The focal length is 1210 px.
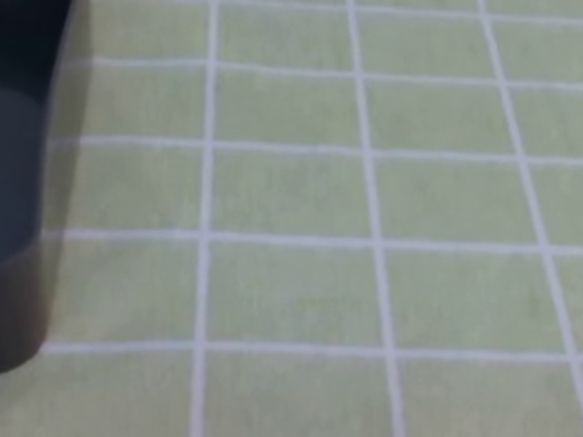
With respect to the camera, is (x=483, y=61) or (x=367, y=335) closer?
(x=367, y=335)

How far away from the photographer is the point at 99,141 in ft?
1.22

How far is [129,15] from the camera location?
41.9cm

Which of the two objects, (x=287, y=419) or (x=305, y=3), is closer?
(x=287, y=419)

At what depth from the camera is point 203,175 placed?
366mm

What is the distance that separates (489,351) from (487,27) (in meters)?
0.15

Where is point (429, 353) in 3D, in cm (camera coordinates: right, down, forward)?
(3.7, 3.6, 32.6)

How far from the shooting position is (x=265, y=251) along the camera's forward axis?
1.135ft

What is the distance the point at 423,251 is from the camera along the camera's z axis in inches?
13.91

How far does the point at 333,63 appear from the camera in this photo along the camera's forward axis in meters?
0.41

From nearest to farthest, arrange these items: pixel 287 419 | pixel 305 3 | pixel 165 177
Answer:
pixel 287 419
pixel 165 177
pixel 305 3

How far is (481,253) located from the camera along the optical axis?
0.36m

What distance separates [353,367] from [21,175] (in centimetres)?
11.5

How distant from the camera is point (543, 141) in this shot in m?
0.40

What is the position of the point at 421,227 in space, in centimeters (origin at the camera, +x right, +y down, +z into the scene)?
(3.9, 0.3, 36.1)

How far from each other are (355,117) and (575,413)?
0.13 m

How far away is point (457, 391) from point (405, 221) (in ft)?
0.21

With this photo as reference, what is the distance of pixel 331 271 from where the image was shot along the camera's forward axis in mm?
344

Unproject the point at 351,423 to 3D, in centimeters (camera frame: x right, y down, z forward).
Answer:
(1.5, 5.2, 30.7)

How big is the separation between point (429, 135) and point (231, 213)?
7.7cm

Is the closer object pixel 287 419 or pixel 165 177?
pixel 287 419

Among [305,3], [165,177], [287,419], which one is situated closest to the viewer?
[287,419]

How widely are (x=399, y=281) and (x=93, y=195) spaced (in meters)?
0.09
